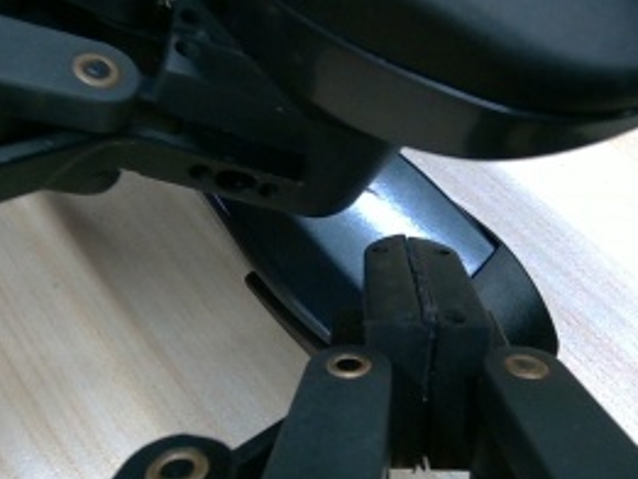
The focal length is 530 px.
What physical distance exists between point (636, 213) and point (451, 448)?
0.320ft

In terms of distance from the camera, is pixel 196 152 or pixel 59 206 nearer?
pixel 196 152

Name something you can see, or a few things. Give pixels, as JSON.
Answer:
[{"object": "lid", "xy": [451, 30]}]

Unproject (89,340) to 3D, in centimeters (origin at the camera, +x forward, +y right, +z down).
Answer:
(13.0, -5.4, 2.4)

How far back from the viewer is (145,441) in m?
0.117

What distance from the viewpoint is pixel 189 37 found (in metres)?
0.065

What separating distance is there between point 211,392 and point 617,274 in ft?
0.339

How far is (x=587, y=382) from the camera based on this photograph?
11.6 cm

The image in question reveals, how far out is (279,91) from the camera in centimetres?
6.8

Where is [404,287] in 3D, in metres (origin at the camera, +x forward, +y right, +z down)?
(0.084, 0.014, 0.008)

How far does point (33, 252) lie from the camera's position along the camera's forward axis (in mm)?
142

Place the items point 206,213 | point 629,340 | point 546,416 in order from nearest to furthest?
point 546,416 → point 629,340 → point 206,213

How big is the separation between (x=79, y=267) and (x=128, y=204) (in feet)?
0.069

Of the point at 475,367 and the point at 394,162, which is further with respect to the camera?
the point at 394,162

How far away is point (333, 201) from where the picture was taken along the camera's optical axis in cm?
8.0

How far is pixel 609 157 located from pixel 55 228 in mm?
154

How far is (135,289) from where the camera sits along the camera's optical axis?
0.445 ft

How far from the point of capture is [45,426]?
120 millimetres
